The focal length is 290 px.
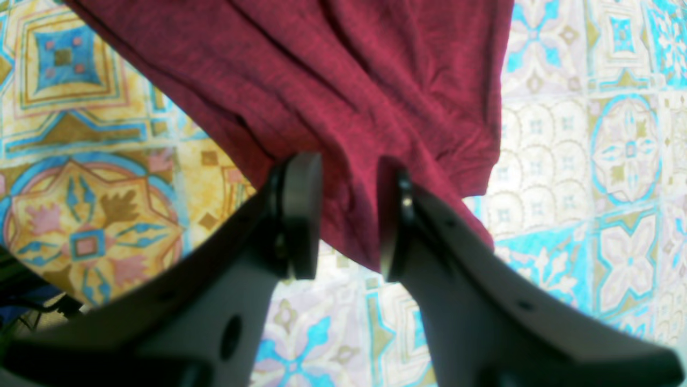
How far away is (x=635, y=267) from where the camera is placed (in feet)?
0.774

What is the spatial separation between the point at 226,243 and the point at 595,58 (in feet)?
0.915

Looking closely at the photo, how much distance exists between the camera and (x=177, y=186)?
148mm

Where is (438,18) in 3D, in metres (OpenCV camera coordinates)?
(0.058, -0.106, 0.177)

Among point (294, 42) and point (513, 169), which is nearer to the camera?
point (294, 42)

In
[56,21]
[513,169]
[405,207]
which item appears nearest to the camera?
[405,207]

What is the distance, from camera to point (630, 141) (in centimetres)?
22.6

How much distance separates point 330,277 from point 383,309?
1.60 inches

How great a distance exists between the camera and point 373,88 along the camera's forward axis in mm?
165

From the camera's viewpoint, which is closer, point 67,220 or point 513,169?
point 67,220

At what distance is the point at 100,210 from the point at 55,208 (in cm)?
1.8

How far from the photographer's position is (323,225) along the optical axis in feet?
0.545

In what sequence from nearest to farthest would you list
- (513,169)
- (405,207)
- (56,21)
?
(405,207) → (56,21) → (513,169)

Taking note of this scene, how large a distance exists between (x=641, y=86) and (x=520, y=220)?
0.502 ft

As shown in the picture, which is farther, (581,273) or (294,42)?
(581,273)

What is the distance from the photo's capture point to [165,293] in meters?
0.057

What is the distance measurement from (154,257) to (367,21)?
0.556 ft

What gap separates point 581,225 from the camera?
0.716 feet

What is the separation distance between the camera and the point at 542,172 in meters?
0.206

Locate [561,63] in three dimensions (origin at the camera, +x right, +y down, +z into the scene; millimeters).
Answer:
(154, -92, 205)

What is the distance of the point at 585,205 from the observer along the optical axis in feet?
0.715

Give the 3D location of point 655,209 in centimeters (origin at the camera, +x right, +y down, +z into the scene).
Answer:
(25.7, 1.2, 23.8)

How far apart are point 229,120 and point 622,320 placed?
1.083 ft
